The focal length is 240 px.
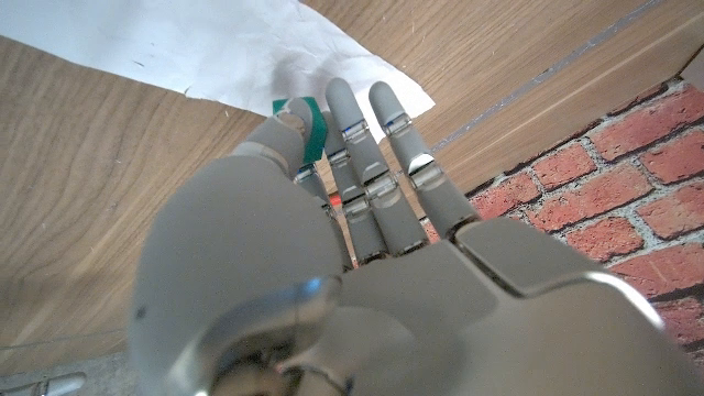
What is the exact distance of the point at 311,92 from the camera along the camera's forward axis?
200mm

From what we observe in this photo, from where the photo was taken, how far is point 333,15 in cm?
15.9

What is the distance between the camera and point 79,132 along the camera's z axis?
0.16 metres

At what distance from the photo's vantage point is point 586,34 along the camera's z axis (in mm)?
258

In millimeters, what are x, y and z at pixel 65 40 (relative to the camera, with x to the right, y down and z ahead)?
(-144, -77, 125)

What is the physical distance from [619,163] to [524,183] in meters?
0.14

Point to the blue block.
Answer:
[317,140]

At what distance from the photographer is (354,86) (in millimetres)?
207

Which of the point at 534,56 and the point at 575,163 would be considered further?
the point at 575,163

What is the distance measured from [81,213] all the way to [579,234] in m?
0.70

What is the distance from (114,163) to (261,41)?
148 millimetres

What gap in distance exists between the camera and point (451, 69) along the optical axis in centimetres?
23.3

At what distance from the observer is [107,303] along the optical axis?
390 mm

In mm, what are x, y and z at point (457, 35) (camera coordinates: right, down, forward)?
(91, -129, 203)

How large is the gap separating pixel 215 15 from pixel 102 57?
0.214 ft

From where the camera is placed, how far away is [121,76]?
14.6 centimetres

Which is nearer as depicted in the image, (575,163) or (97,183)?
(97,183)

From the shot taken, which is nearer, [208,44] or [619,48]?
[208,44]
